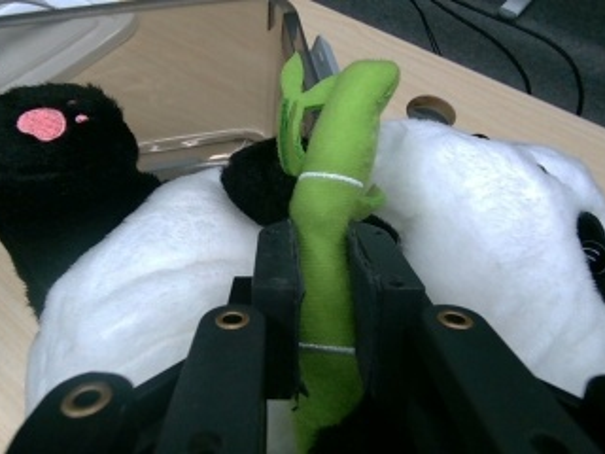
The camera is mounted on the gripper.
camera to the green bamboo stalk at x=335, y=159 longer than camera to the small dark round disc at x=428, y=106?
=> No
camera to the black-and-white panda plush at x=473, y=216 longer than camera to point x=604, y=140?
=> No
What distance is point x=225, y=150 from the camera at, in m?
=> Maybe 0.391 m.
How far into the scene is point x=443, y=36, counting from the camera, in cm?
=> Estimated at 149.9 cm.
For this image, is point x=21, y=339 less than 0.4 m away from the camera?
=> Yes
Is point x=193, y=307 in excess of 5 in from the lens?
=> No
